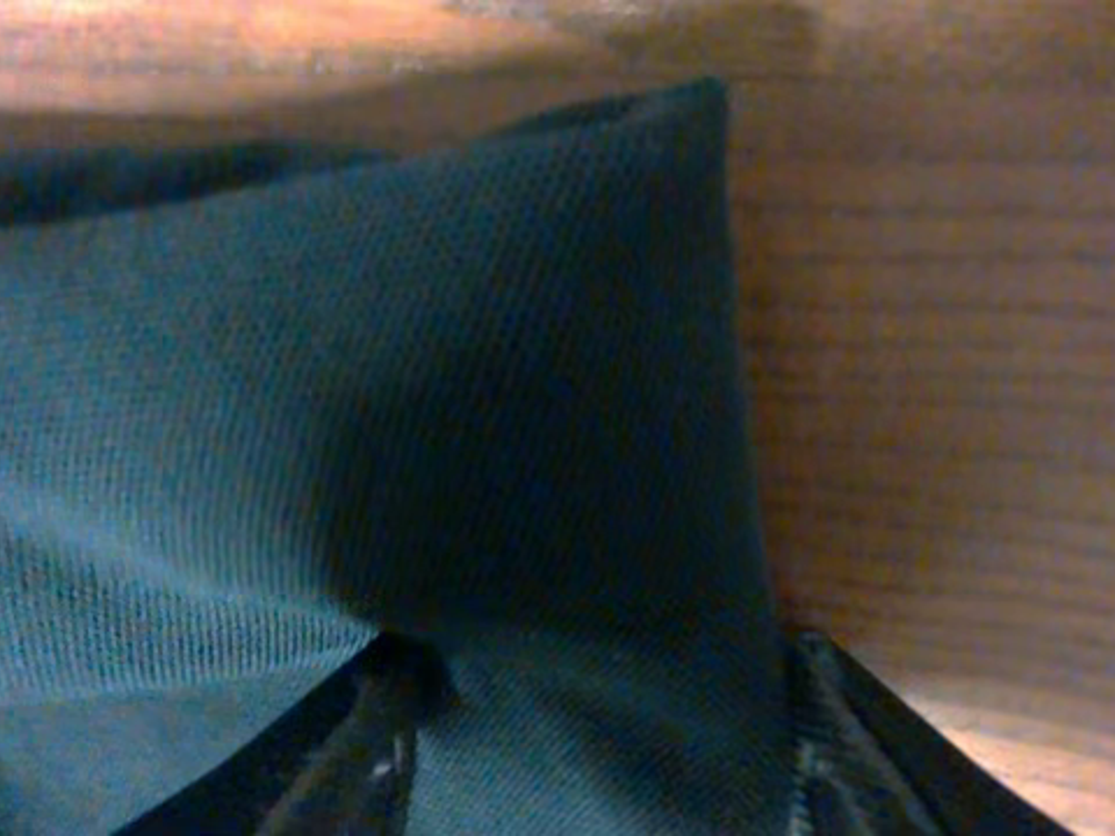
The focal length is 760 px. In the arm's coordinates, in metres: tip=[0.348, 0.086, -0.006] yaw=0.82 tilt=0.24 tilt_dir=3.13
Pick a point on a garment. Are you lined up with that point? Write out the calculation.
Garment: pixel (307, 393)
Going straight down, the gripper lands at: (600, 691)
Offset right in the picture: about -0.031 m
Offset up in the picture: about 0.039 m
Picture right, in the arm's axes = (cos(yaw), sin(yaw)) = (cos(0.82), sin(0.82)) = (0.682, 0.731)
Picture up, in the arm's axes = (-sin(yaw), cos(yaw)) = (-0.731, 0.682)
Move = offset right * picture right + offset up * picture up = -0.031 * (0.682, 0.731) + 0.039 * (-0.731, 0.682) = (-0.050, 0.004) m
Goal = tip + move = (0.348, 0.086) + (-0.050, 0.004) = (0.298, 0.090) m
Distance to move = sqrt((-0.050)^2 + 0.004^2) = 0.050 m
Lined up (within 0.02 m)? 0.050 >= 0.02, so no
